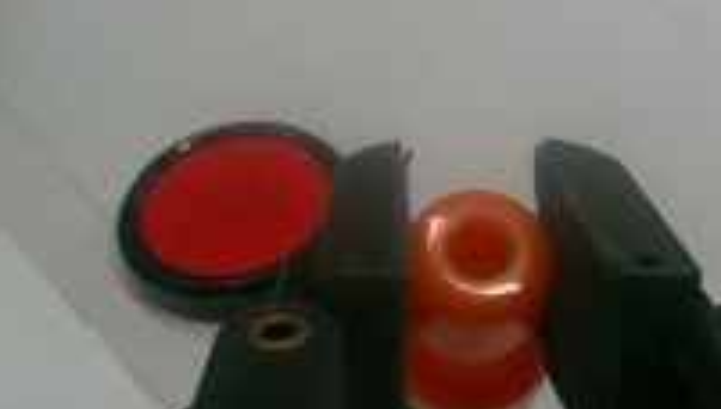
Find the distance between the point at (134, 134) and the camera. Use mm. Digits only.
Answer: 274
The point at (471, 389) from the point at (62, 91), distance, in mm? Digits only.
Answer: 246
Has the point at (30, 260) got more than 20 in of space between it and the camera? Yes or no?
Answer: no
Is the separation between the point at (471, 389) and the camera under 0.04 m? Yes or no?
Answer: no
